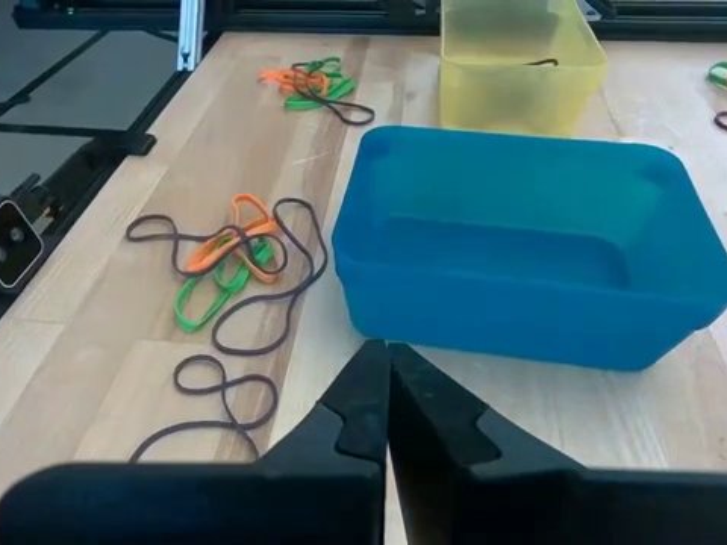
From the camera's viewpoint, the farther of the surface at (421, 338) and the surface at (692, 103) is the surface at (692, 103).
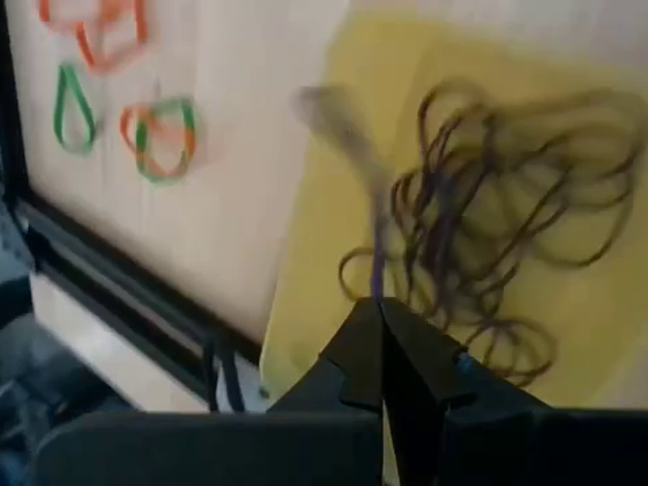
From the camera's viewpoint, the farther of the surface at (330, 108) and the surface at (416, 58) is the surface at (330, 108).
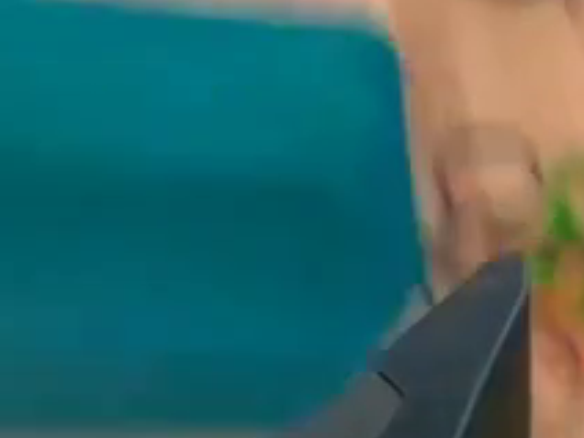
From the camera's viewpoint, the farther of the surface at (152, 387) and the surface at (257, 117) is the surface at (257, 117).
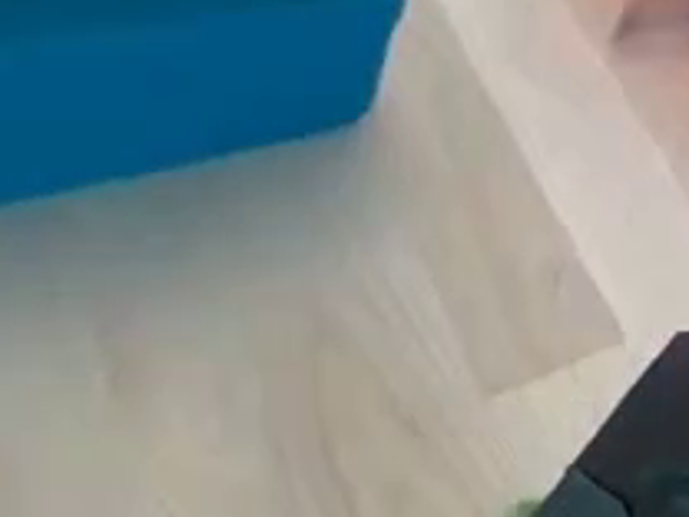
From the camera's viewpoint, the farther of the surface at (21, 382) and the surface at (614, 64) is the surface at (614, 64).
